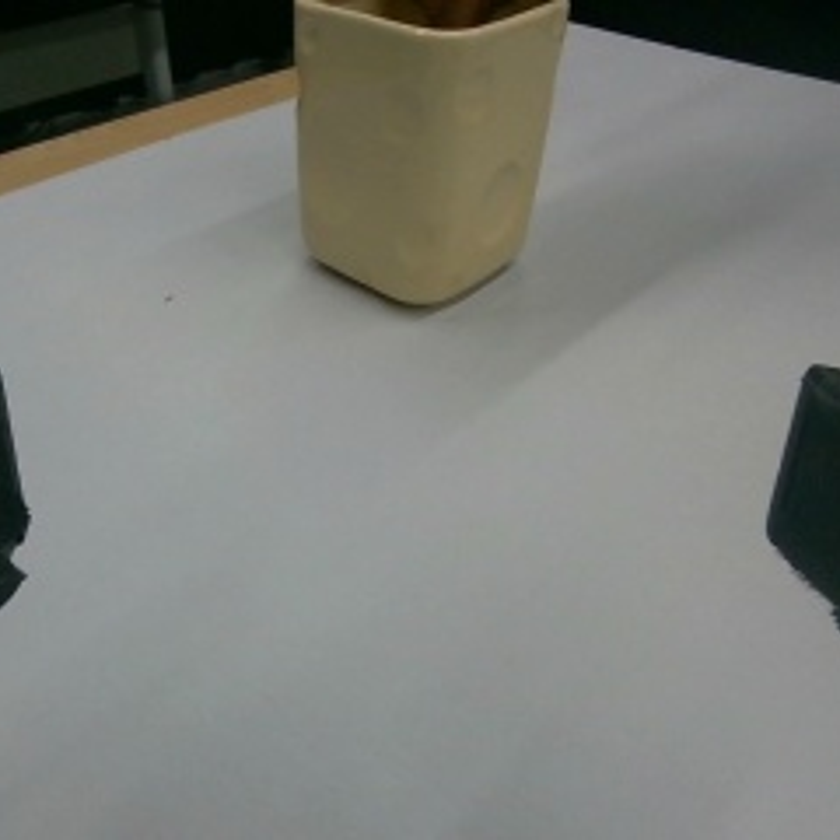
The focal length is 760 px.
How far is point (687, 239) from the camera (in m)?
0.37
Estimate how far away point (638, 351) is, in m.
0.30
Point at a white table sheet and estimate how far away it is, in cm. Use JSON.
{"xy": [411, 607], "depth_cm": 21.2}
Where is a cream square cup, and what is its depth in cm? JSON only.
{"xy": [421, 103], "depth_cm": 25.9}
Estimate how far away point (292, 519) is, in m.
0.24
